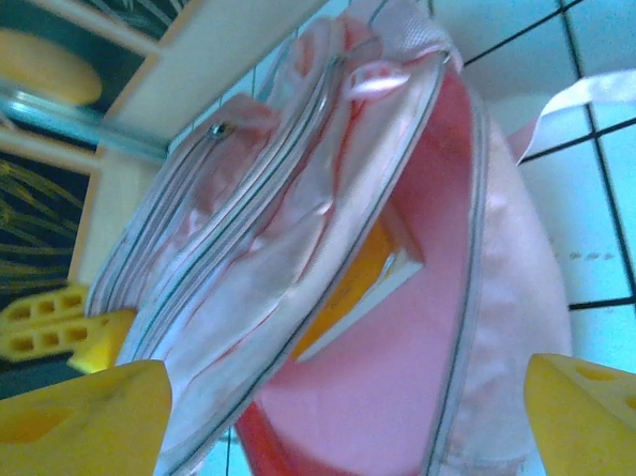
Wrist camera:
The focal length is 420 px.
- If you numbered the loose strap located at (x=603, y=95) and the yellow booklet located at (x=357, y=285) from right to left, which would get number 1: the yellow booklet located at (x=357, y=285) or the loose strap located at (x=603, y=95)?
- the loose strap
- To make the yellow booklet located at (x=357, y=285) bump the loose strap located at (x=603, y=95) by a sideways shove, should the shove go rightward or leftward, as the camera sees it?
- rightward
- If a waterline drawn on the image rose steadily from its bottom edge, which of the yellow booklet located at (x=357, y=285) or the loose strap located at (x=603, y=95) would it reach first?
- the yellow booklet
